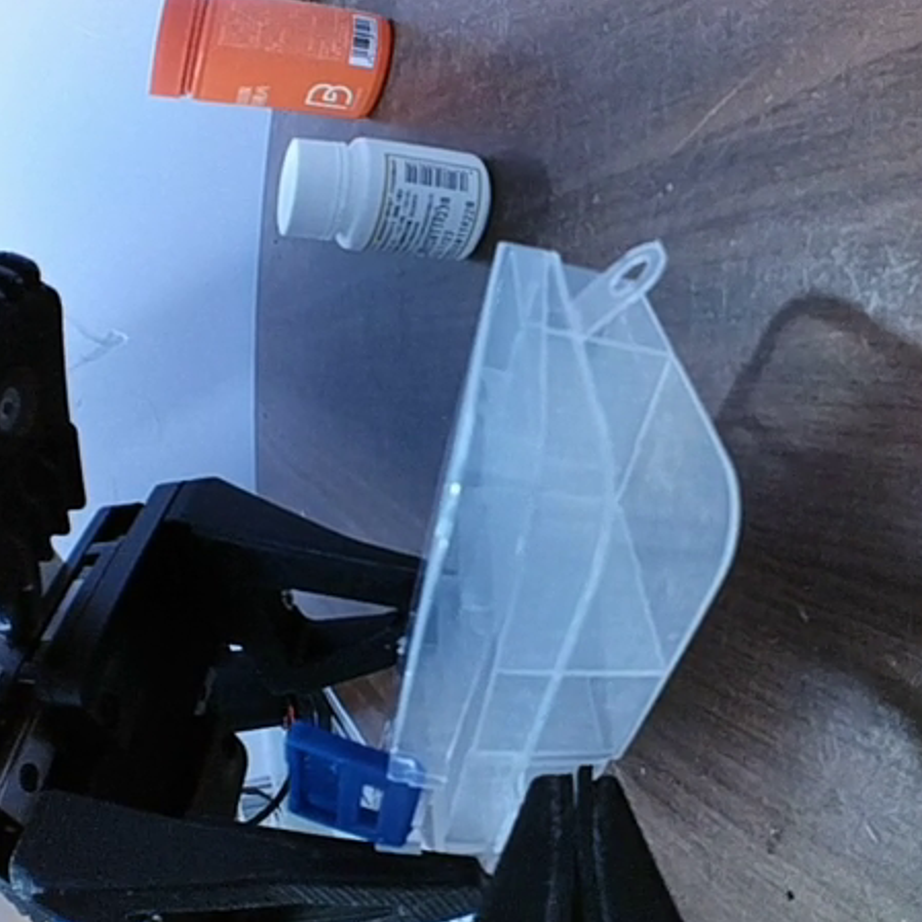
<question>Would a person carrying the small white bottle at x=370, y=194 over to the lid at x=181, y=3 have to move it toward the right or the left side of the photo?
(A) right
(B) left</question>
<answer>(B) left</answer>
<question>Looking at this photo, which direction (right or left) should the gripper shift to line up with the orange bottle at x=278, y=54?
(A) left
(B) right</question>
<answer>(A) left</answer>
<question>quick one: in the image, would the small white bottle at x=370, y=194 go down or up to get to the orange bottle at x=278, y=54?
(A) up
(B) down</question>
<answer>(A) up</answer>
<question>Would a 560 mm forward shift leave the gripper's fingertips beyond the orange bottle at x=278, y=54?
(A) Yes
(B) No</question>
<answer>(A) Yes</answer>
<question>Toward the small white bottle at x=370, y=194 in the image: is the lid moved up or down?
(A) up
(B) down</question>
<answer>(B) down</answer>
